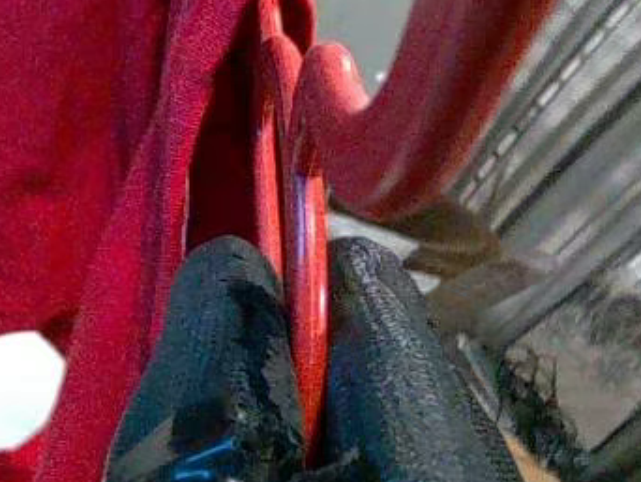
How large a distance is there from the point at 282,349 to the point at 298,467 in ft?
0.036

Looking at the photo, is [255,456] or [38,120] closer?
[255,456]

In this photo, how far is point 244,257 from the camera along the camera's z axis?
0.262 feet

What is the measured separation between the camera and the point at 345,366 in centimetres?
7.0

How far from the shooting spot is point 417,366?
0.226ft

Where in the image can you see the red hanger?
(456, 17)

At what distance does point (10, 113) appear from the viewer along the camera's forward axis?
0.278 m

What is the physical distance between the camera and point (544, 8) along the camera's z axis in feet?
0.160

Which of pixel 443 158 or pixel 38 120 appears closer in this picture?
pixel 443 158

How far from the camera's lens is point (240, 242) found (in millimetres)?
84

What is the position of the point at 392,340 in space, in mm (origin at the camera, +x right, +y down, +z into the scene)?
(6, 9, 71)

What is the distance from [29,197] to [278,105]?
224 mm

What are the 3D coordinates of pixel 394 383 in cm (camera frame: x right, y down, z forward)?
(0.6, 1.2, 6.6)

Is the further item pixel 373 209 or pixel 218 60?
pixel 218 60

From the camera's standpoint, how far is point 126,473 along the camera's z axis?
0.060 metres

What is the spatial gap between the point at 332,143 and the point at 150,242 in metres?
0.074

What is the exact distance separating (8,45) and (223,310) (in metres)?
0.238

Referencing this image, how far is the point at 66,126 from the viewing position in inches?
10.97
